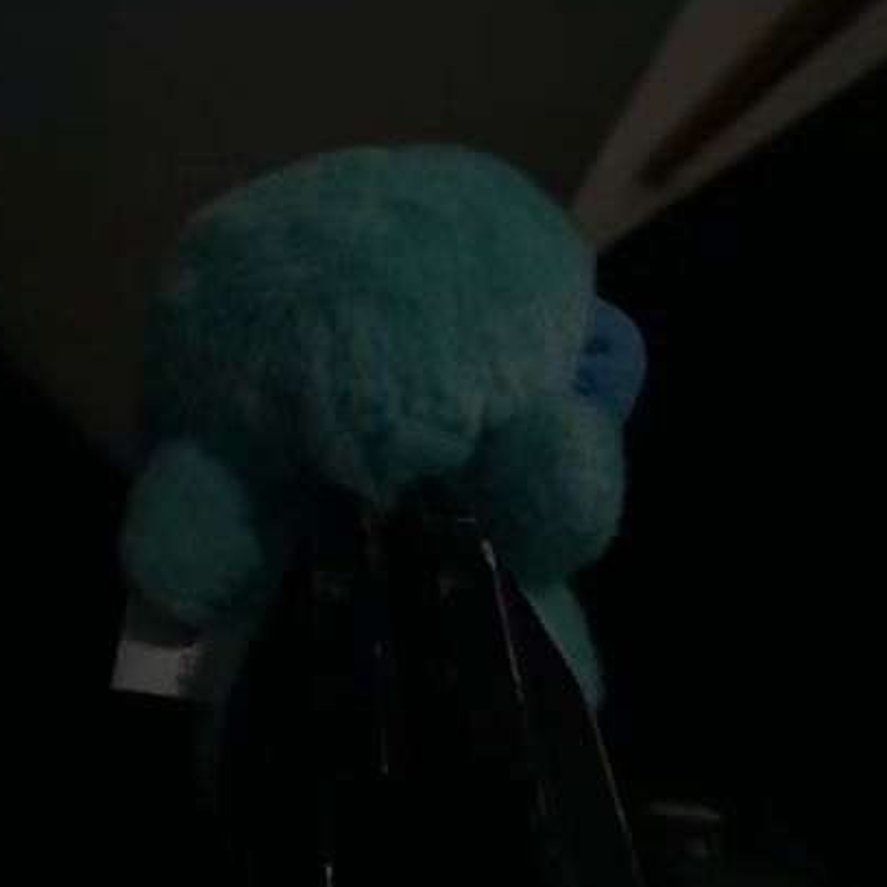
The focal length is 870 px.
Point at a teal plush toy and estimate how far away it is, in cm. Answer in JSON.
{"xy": [378, 321], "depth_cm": 10.7}
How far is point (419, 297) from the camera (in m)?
0.11
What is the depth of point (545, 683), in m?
0.08
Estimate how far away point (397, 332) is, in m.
0.11
